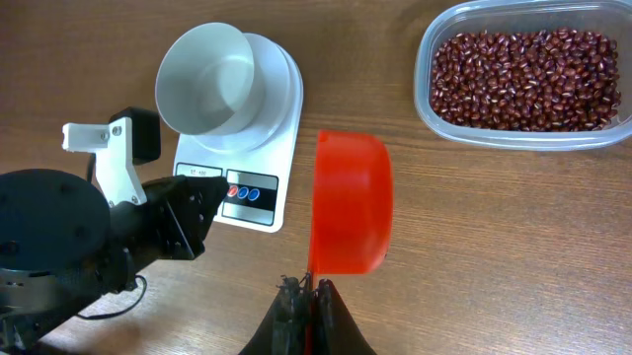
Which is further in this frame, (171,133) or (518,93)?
(171,133)

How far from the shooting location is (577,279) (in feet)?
0.886

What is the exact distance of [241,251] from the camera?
14.78 inches

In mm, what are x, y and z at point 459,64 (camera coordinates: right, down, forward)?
(128, -99, 279)

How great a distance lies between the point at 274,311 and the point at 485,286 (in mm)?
284

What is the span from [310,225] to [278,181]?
0.059 m

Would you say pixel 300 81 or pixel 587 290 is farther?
pixel 300 81

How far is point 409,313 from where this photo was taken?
30.8 cm

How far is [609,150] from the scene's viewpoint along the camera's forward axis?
0.906 ft

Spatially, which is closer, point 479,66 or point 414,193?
point 479,66

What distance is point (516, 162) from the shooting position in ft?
0.977

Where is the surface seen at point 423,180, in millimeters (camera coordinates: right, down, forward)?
(111, 4, 322)

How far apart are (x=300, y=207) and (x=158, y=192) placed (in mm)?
155

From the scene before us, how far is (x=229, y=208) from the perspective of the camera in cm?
37.1

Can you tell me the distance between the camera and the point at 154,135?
269 millimetres

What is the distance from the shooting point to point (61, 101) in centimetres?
52.3

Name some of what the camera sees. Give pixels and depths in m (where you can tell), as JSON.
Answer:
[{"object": "white scale", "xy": [279, 117], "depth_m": 0.347}, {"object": "clear tub", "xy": [426, 104]}, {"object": "orange scoop", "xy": [352, 201], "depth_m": 0.094}, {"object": "reddish-brown beans", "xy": [522, 67], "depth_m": 0.265}]

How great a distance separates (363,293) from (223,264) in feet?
0.552
